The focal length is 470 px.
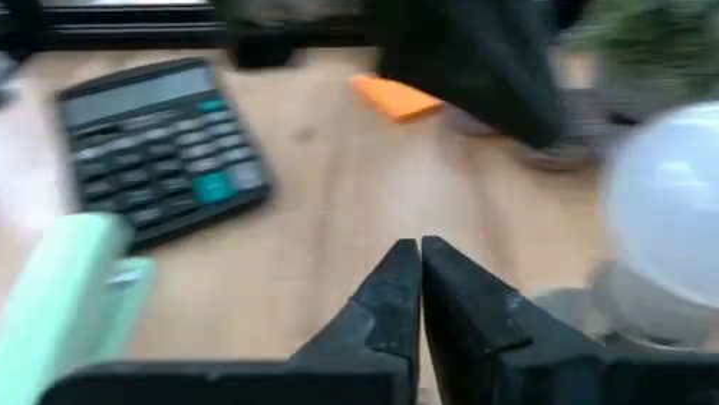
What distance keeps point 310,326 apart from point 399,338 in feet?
0.627

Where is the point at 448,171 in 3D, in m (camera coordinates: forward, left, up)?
(0.333, -0.064, 0.022)

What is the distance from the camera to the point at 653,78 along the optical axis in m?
0.301

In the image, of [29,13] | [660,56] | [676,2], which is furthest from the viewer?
[29,13]

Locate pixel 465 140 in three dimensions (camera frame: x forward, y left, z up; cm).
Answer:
(36.0, -8.3, 4.9)

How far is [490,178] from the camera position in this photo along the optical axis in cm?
32.6

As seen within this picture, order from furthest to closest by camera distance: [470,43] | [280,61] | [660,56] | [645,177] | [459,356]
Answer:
[660,56]
[280,61]
[470,43]
[645,177]
[459,356]

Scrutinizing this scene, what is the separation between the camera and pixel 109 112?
337 mm

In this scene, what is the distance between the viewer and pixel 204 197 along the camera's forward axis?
296mm

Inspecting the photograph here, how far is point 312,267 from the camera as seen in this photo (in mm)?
274

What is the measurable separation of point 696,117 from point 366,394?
0.121 m

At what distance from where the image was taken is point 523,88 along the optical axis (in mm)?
152

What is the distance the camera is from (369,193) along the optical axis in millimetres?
319

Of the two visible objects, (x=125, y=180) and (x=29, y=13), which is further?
(x=29, y=13)

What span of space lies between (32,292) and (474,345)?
0.214 meters

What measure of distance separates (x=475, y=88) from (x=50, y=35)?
48.7 cm

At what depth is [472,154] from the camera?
1.136ft

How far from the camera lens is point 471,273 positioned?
0.273 ft

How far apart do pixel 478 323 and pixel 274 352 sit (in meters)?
0.188

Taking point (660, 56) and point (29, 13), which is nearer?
point (660, 56)

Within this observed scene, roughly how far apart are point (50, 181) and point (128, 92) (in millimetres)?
83

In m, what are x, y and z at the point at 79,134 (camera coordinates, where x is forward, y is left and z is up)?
(0.324, 0.192, 0.047)

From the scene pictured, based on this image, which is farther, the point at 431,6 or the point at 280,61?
the point at 280,61
